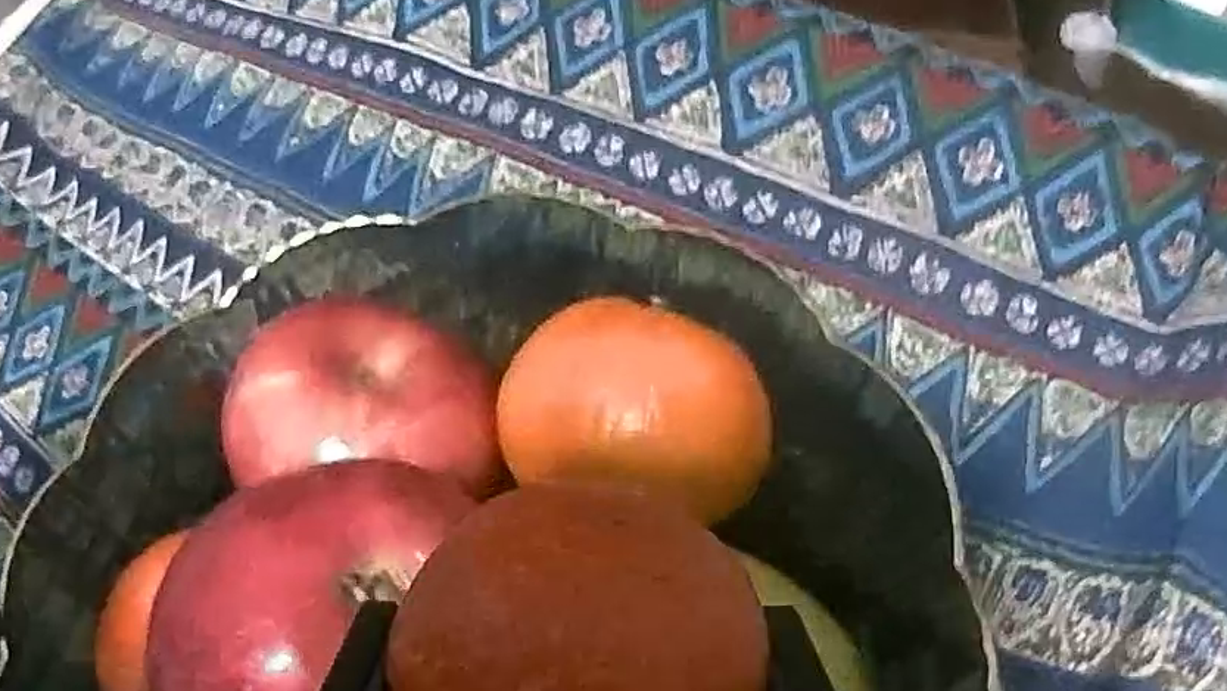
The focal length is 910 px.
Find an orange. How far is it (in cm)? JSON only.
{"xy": [617, 391], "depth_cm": 19.6}
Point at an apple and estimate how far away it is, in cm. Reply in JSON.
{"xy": [339, 377], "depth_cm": 20.8}
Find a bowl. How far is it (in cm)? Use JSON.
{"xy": [855, 504], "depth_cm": 19.5}
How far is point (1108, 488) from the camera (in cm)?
20.7
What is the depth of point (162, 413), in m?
0.246
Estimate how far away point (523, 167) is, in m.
0.302
